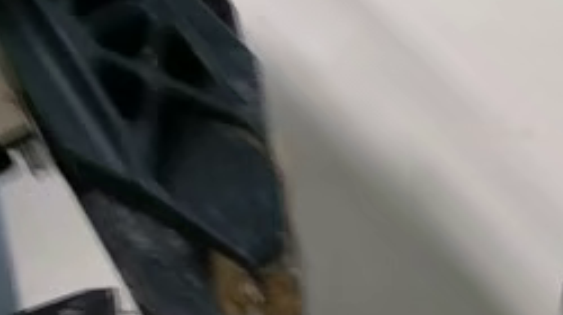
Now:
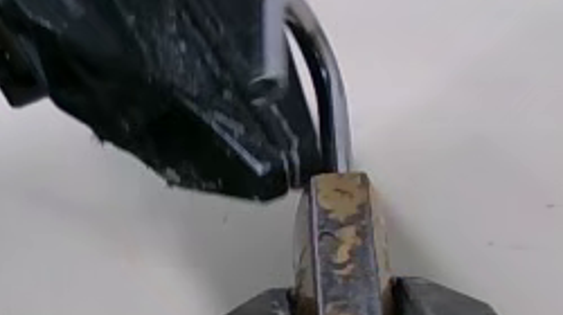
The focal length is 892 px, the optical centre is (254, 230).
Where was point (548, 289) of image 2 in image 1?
[551, 173]
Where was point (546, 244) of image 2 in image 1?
[547, 130]
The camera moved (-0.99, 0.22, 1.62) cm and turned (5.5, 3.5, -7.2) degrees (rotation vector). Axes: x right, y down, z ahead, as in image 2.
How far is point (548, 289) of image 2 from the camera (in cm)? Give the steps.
Same point in image 1: (551, 173)
Lens distortion: small
With the camera's turn undone = (551, 173) rotated by (-5.5, -3.5, 7.2) degrees = (491, 292)
Parallax in x = 491 − 548 = -57 px
Pixels from centre = 491 − 254 = 237 px
Depth = (focal length × move right − pixels from centre × move ahead) / parallax = (892 × (-0.99) − 237 × 1.62) / (-57) = (-883.08 − 383.94) / (-57) = -1267.02 / (-57) = 22.2 cm
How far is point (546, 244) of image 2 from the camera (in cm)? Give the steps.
Same point in image 1: (547, 130)
Lens distortion: small
With the camera's turn undone = (547, 130) rotated by (-5.5, -3.5, 7.2) degrees = (491, 250)
Parallax in x = 491 − 546 = -55 px
Pixels from centre = 491 − 254 = 237 px
Depth = (focal length × move right − pixels from centre × move ahead) / parallax = (892 × (-0.99) − 237 × 1.62) / (-55) = (-883.08 − 383.94) / (-55) = -1267.02 / (-55) = 23.0 cm
